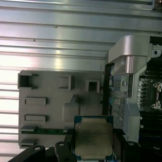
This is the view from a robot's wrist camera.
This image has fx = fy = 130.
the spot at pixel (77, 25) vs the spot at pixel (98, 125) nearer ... The spot at pixel (98, 125).
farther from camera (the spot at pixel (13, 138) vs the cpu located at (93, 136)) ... The spot at pixel (13, 138).
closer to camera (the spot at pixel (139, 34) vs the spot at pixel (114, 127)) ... The spot at pixel (114, 127).
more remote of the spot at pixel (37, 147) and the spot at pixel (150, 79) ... The spot at pixel (150, 79).
